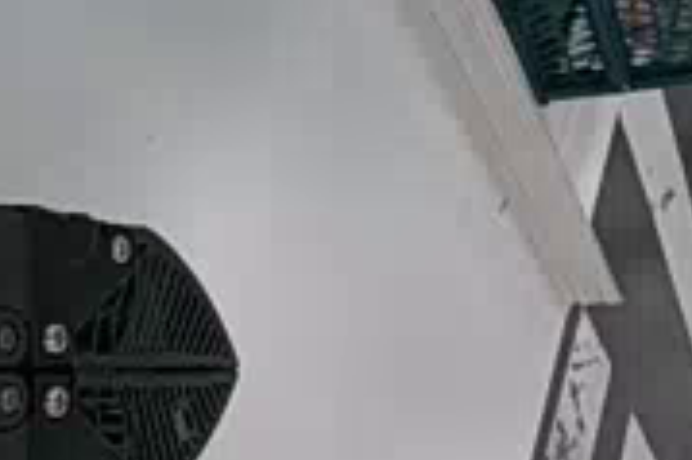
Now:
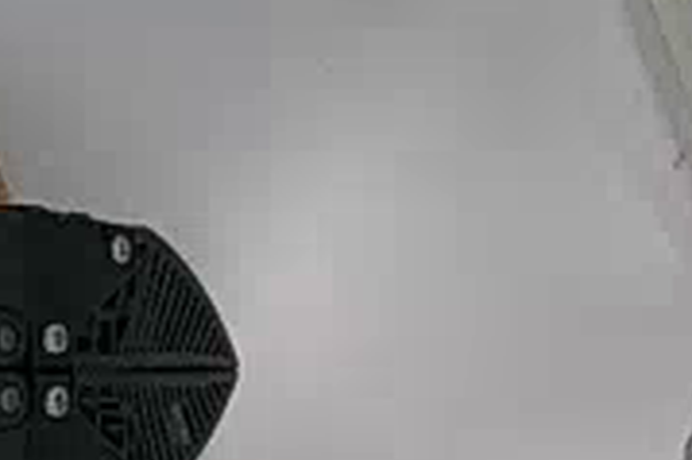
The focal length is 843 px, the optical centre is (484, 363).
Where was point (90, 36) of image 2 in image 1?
out of view
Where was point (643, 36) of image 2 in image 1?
[458, 102]
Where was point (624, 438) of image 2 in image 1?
out of view
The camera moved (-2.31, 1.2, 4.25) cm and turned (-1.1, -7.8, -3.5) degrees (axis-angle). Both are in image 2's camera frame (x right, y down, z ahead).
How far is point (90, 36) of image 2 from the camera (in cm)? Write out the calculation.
Match in image 1: out of view, so can't triangulate
Estimated depth: about 20.2 cm
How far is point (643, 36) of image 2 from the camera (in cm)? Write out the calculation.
Match in image 1: (458, 102)
Lens distortion: small
Corrected for the turn = (458, 102) rotated by (1.1, 7.8, 3.5) degrees = (590, 85)
Shift in x = 590 - 643 = -53 px
Pixels from centre = 590 - 484 = 106 px
Depth = (focal length * move right - pixels from centre * move ahead) / shift = (843 * (-2.31) - 106 * 4.25) / (-53) = (-1947.33 - 450.5) / (-53) = -2397.83 / (-53) = 45.2 cm
